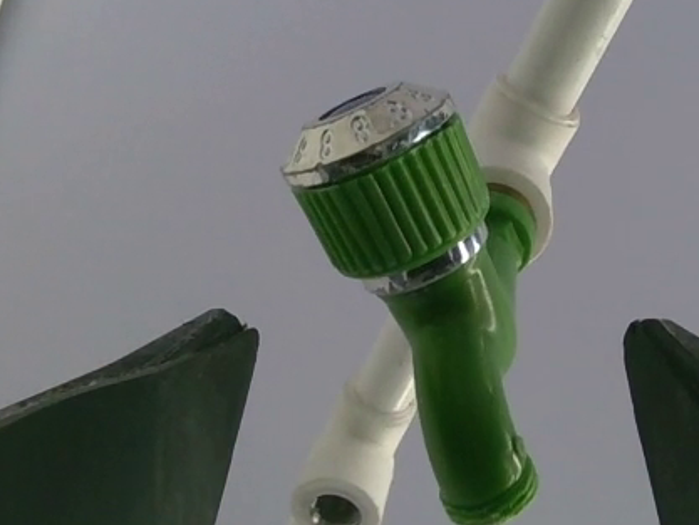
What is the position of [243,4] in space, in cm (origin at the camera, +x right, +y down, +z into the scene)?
(-9.0, -22.5, 63.3)

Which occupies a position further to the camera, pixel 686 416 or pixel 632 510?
pixel 632 510

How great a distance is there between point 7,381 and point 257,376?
0.747ft

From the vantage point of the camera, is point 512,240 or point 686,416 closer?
point 686,416

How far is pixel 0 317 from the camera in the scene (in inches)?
27.87

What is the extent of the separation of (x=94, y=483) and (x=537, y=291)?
617 mm

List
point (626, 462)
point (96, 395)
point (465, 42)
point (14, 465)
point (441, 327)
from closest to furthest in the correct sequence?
point (14, 465) → point (96, 395) → point (441, 327) → point (465, 42) → point (626, 462)

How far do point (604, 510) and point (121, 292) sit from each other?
512 millimetres

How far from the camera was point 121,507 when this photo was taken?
0.303 ft

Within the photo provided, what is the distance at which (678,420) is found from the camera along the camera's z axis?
0.108 meters

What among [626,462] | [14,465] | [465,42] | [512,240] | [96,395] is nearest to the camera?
[14,465]

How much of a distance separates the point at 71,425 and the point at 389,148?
0.072 m

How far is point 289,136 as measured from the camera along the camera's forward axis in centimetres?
65.7

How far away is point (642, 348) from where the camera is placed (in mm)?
129

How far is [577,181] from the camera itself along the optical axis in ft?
2.106

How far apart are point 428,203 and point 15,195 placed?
2.051ft

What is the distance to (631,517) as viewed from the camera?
27.99 inches

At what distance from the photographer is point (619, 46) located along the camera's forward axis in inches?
24.21

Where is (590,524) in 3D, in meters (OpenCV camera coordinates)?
(0.244, 0.263, 0.717)

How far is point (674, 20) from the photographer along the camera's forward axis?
607 millimetres

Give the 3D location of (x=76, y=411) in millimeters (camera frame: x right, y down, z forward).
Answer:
(-31, 17, 89)

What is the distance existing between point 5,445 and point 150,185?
0.620 m

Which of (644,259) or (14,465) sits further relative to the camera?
(644,259)
